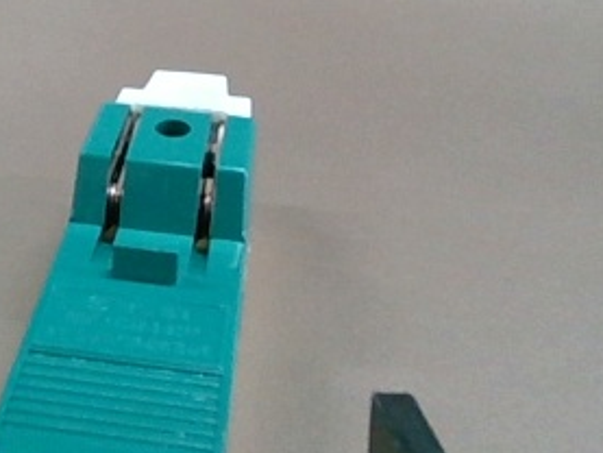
Estimate how far pixel (42, 225) lies from pixel (519, 49) in the physical scene. Answer in centimeters.
Answer: It's about 24.5 cm.
Tell me if pixel (519, 49) is nearer to the camera than 25 cm.
Answer: Nope.
Work out how far pixel (42, 225) is from the camera's viewpoint. Answer in centimeters.
Answer: About 24.6 cm from the camera.
Tell me how far into the scene pixel (190, 231) sits, measured from the camera. Answer in centimeters.
Answer: Depth: 19.8 cm.
How far from the camera would you say pixel (42, 188) is? Answer in centimeters.
Answer: Pixel (42, 188) sits about 26.1 cm away.
More than 20 cm between the camera and pixel (59, 22)?
Answer: Yep.
is pixel (244, 410) further away than 9.5 cm from cam
Answer: Yep.
What is the Euclidean distance between pixel (329, 40) and pixel (42, 188)? Answer in centimeters.
Answer: Approximately 17.1 cm.
